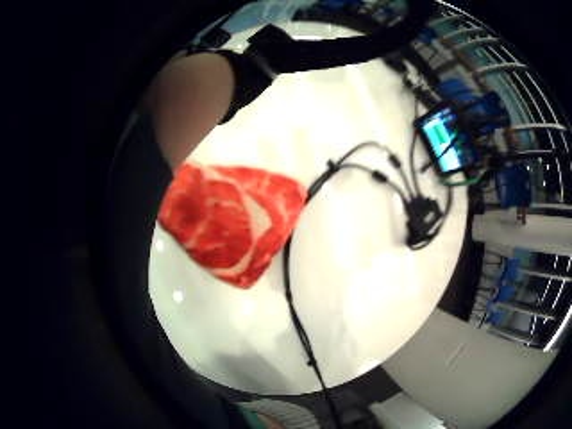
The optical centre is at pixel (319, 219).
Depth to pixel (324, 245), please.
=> That's 16.2 centimeters.
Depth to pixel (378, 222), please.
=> That's 17.7 centimeters.
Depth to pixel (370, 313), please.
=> That's 17.8 centimeters.
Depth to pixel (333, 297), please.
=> That's 16.6 centimeters.
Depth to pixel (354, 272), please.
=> That's 17.1 centimeters.
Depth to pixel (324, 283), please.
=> That's 16.3 centimeters.
